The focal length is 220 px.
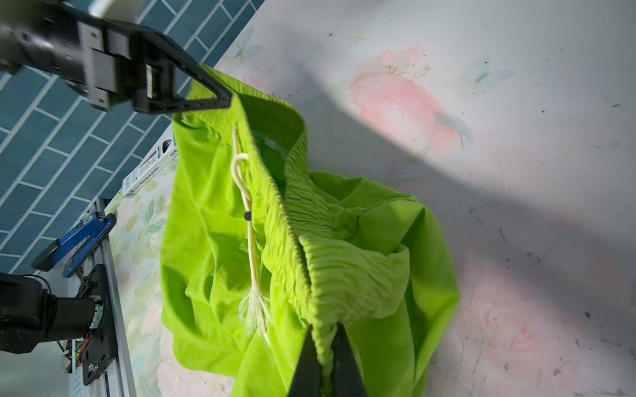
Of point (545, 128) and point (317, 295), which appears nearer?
point (317, 295)

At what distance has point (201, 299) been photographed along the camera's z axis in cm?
26.6

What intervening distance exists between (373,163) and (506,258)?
155mm

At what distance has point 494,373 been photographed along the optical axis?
17.3 centimetres

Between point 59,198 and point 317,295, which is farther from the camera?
point 59,198

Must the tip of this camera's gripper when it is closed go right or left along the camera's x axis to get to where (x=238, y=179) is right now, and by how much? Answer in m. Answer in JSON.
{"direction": "left", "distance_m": 0.088}

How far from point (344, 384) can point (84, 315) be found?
0.532 metres

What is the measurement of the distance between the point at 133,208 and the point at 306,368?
1.905 ft

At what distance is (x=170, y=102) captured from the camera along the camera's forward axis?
216mm

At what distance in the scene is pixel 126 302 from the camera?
39.6 centimetres

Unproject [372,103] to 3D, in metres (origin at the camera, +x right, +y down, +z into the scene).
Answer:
(0.066, -0.131, 0.302)

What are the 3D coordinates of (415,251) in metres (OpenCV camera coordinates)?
(0.076, 0.035, 0.185)

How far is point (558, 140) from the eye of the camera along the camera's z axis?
0.201 metres

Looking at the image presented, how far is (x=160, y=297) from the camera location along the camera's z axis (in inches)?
14.17

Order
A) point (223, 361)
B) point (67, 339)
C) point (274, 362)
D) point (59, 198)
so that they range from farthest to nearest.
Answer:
point (59, 198) > point (67, 339) > point (223, 361) > point (274, 362)

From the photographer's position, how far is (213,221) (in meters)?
0.282

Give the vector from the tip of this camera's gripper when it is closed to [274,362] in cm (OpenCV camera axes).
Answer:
(-4.5, 8.3, 11.1)

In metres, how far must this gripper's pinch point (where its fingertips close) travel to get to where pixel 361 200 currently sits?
0.148

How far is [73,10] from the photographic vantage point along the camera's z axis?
0.171 m

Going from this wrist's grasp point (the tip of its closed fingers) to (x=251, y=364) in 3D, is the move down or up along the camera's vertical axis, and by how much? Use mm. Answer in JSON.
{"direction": "down", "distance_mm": 84}

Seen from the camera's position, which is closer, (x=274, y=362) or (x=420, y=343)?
(x=420, y=343)

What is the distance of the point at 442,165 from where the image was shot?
23.8 centimetres

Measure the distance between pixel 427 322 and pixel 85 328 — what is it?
536mm

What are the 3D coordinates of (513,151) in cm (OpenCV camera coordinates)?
(18.1, -5.0, 21.4)

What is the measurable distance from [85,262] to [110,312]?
19.0 centimetres

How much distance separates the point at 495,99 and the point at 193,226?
385 mm

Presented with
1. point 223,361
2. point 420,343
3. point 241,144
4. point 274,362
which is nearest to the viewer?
point 420,343
